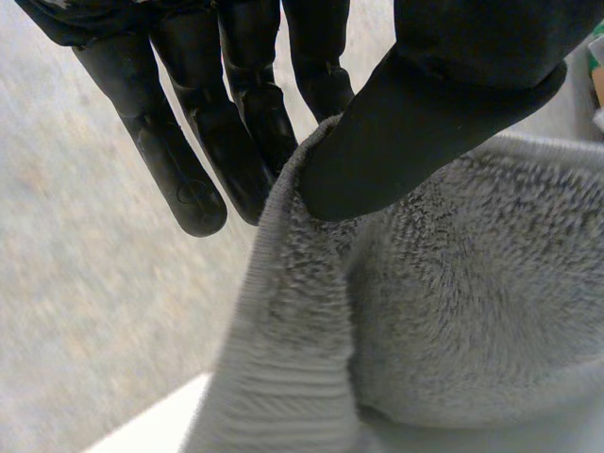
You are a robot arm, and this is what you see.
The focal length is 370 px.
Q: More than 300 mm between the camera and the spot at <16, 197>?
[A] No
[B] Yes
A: B
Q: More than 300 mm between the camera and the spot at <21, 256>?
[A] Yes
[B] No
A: A
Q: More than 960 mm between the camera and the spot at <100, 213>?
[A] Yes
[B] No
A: B
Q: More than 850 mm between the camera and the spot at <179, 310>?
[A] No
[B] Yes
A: A
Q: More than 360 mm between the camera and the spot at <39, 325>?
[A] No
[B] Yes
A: B
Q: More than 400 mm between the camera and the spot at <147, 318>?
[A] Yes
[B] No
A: A
